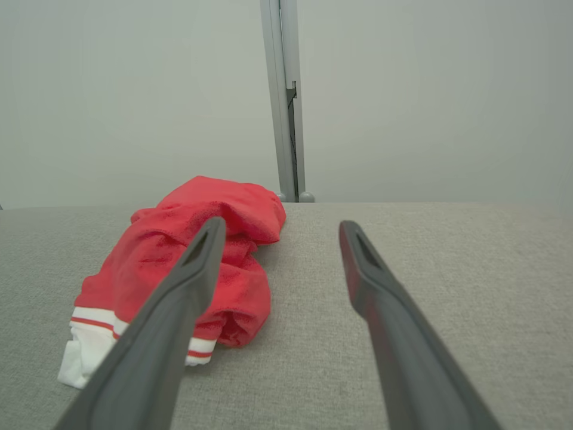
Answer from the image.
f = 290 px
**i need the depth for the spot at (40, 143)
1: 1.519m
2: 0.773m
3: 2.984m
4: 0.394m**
2: 0.773m

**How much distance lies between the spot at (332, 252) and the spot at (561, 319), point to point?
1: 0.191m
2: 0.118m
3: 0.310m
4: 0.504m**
1: 0.191m

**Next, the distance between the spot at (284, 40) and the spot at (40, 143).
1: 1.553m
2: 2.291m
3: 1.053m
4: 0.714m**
4: 0.714m

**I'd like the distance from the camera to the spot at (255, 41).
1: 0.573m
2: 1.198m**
1: 0.573m

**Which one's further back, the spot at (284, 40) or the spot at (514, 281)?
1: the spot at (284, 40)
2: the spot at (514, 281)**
1: the spot at (284, 40)

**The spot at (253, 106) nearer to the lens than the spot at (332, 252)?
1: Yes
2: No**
2: No

